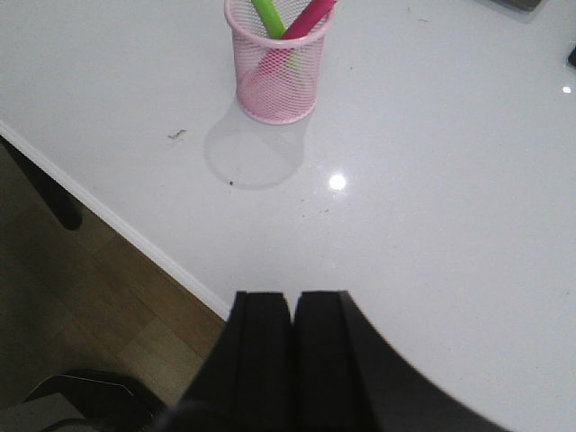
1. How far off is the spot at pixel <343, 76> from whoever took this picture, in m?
0.461
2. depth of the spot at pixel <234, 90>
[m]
0.447
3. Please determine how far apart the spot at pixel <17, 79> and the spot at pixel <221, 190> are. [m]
0.244
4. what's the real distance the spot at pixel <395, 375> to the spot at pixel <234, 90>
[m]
0.402
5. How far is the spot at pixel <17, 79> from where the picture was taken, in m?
0.444
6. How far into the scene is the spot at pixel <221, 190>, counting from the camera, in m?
0.390
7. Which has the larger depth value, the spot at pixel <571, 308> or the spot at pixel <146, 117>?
spot at pixel <146, 117>
